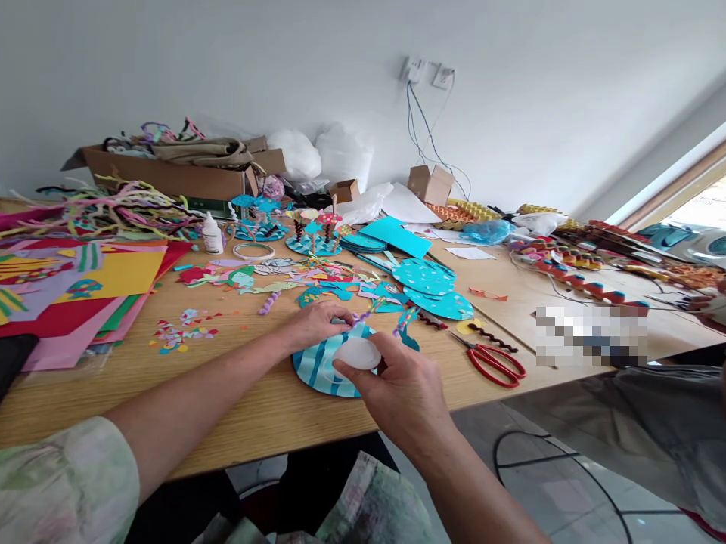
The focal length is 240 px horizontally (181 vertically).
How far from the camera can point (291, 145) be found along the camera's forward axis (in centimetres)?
84.4

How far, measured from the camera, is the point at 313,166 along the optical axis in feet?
2.984

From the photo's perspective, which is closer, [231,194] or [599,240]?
[231,194]

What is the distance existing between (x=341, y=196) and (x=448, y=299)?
0.644 metres

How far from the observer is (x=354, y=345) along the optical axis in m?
0.212

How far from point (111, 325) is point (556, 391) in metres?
1.001

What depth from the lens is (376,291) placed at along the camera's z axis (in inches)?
19.36

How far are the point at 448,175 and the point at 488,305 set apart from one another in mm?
1083

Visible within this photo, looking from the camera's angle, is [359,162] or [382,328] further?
[359,162]

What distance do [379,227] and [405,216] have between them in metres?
0.361

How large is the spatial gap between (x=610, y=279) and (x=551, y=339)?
0.755 metres

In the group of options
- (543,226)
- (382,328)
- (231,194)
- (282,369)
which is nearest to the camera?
(282,369)

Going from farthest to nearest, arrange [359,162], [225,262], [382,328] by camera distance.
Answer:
[359,162] → [225,262] → [382,328]

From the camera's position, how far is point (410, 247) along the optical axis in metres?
0.726

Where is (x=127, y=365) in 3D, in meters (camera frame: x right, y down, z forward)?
(-0.260, 0.137, 0.234)

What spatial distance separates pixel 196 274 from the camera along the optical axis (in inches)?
15.67

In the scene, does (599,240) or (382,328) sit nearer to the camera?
(382,328)

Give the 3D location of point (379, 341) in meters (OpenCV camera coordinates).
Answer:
(0.013, 0.080, 0.209)

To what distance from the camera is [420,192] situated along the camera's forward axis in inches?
47.54

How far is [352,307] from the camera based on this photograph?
1.377 feet

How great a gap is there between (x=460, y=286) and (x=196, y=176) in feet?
2.360

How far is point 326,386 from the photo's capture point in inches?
10.50

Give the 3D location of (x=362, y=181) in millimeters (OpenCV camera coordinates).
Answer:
(-6, -549, 1089)
